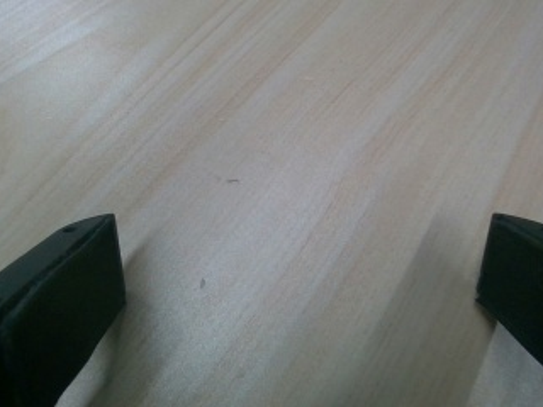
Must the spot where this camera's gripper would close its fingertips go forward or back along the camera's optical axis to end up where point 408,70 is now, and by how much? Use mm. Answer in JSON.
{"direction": "forward", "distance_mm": 23}

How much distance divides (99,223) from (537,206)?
0.123 meters

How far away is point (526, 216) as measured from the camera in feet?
0.366

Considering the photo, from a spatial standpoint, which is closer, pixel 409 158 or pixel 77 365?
pixel 77 365

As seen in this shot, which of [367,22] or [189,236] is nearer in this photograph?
[189,236]

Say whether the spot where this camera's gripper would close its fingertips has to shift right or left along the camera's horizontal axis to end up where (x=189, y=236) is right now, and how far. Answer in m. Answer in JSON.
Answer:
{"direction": "left", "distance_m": 0.031}

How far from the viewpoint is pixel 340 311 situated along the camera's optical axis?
97mm

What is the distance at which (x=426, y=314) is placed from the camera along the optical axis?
9.7 centimetres

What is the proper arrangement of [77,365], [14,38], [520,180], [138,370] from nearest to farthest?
1. [77,365]
2. [138,370]
3. [520,180]
4. [14,38]

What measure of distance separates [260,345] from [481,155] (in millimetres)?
92

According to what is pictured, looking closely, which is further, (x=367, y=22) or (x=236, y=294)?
(x=367, y=22)

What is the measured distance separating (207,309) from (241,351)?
0.014m

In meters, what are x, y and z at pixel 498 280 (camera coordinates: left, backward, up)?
(-0.050, -0.082, -0.017)

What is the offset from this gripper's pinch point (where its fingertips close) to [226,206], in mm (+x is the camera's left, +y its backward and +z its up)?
(21, 4, 7)

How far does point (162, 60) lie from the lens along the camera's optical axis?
0.136 m

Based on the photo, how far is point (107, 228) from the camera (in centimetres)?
7.9

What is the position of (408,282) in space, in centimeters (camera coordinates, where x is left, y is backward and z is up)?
(-3.7, -10.1, -2.2)

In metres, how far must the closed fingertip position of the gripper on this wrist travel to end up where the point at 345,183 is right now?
0.021

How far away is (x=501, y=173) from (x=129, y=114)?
123 mm

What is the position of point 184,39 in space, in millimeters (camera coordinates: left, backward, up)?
(34, -141, 63)

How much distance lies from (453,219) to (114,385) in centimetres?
10.3

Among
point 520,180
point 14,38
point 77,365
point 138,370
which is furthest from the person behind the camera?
point 14,38

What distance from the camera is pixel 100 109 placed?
0.125 metres

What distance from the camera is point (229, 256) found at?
0.103 m

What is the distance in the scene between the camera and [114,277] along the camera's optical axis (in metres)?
0.081

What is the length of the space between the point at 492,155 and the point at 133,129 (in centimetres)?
11.9

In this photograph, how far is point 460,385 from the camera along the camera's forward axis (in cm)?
9.0
